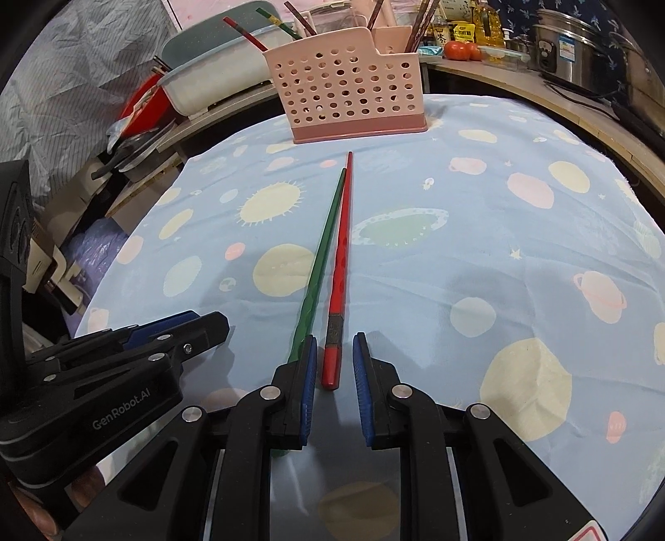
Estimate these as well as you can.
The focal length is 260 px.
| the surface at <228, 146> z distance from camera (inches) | 16.0 |
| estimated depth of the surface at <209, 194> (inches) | 11.4 |
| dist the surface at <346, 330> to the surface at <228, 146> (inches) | 17.2 |
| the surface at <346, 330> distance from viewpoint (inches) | 5.3 |
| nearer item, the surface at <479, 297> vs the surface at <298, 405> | surface at <298, 405> |
